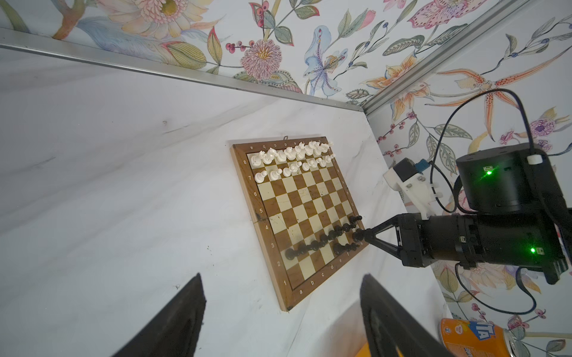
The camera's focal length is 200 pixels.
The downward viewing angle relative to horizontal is 48°.
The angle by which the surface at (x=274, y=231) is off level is 2°.
